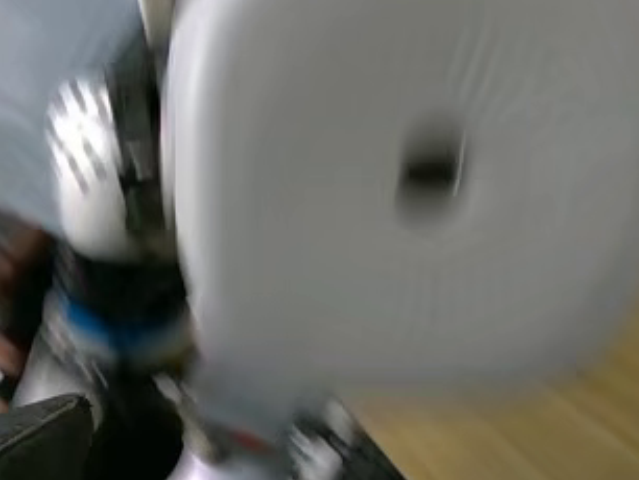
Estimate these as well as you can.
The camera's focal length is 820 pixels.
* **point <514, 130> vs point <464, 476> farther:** point <464, 476>
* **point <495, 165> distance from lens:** 3.3 in
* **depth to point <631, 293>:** 3.5 in
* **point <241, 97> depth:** 3.3 in
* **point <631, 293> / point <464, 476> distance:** 15.5 in
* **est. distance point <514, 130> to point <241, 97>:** 1.1 in
